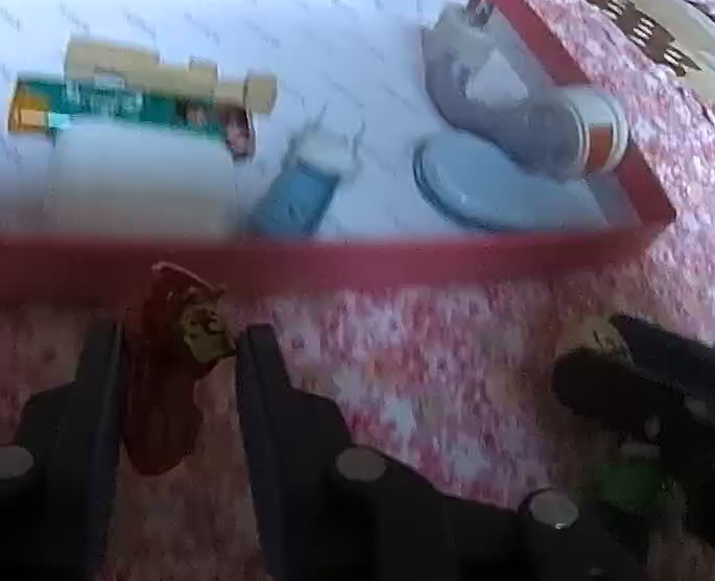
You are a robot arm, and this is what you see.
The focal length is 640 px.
[request] Compute the depth of the point at (x=39, y=305) in camera coordinates. In centimetres, please. Number only.
[reply] 15.1
[request] What's the depth to the point at (x=162, y=72) in centimetres? Number only.
[reply] 20.1
[request] Depth to the point at (x=64, y=474), please. In centimetres, please. Number only.
[reply] 7.7
[request] Verify: the point at (x=26, y=473) has smaller depth from the camera than the point at (x=506, y=355).
[reply] Yes.
[request] Quick one: the point at (x=290, y=272) or the point at (x=498, y=541), which is farther out from the camera?
[reply] point at (x=290, y=272)
[request] How far off is the point at (x=162, y=72) from the point at (x=290, y=272) in centimetres? Number only.
[reply] 8.9
